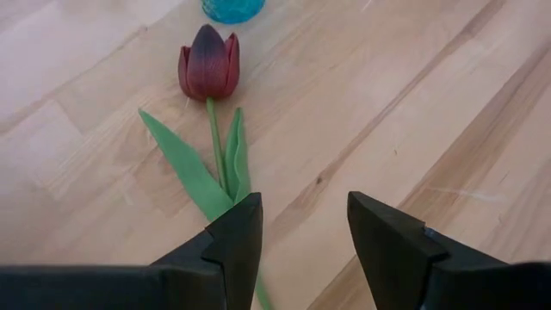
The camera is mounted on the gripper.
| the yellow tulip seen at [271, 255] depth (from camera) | Not in view. |
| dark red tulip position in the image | [207, 70] |
